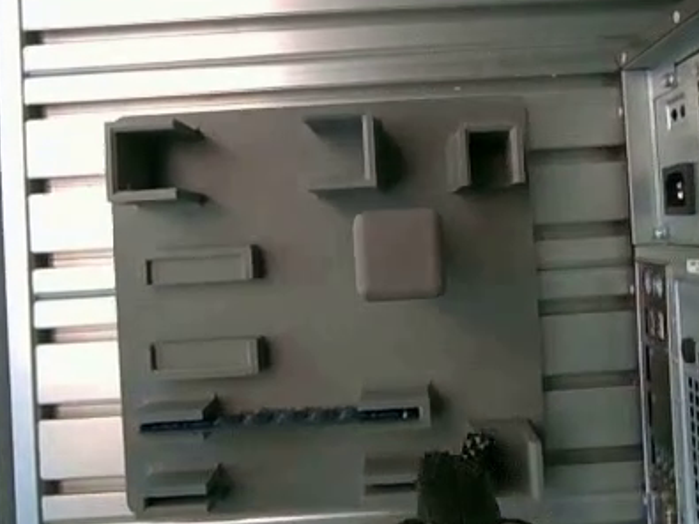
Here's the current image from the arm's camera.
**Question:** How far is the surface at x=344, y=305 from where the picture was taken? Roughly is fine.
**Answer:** 37 centimetres

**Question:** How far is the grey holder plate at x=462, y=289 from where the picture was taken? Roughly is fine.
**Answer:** 36 centimetres

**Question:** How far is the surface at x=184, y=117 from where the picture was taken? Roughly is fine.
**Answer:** 37 centimetres

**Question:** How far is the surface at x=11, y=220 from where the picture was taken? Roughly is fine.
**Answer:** 39 centimetres

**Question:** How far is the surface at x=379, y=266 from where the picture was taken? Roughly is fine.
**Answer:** 23 centimetres

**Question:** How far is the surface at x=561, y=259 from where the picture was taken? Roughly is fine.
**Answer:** 36 centimetres

